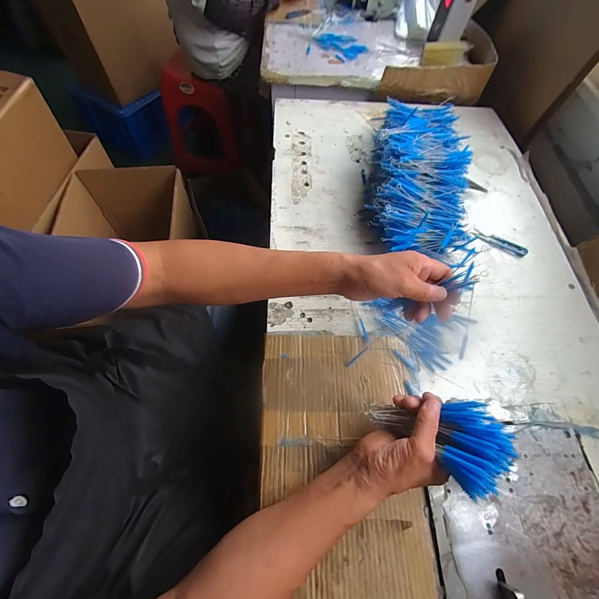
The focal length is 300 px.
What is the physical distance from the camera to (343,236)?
0.583m

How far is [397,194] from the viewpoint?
519mm

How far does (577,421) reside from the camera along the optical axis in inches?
17.37

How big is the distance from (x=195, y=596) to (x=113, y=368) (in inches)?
12.93

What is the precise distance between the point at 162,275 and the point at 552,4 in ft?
4.099

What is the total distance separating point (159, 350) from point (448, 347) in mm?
488

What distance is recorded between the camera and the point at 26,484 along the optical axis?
21.8cm

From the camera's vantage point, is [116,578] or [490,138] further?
[490,138]

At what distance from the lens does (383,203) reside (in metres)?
0.531

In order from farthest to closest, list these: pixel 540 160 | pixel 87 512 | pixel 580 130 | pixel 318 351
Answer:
1. pixel 540 160
2. pixel 580 130
3. pixel 318 351
4. pixel 87 512

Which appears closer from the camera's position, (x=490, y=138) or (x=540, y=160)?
(x=490, y=138)

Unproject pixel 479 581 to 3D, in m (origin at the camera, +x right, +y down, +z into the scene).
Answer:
(0.206, 0.323, 0.341)

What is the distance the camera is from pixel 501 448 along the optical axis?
304 mm

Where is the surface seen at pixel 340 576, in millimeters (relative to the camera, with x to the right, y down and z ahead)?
(47, 320, 345)

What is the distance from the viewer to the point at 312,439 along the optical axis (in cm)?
40.7

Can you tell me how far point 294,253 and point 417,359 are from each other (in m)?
0.265

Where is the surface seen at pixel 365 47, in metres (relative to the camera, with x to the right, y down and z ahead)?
(0.204, -0.777, 0.920)

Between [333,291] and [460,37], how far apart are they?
963mm

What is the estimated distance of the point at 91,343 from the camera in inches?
19.82

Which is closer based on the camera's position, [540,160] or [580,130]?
[580,130]

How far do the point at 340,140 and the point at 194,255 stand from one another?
547mm

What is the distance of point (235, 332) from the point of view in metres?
0.600

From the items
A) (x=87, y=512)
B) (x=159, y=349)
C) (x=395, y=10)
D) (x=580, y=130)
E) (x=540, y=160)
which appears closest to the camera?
(x=87, y=512)
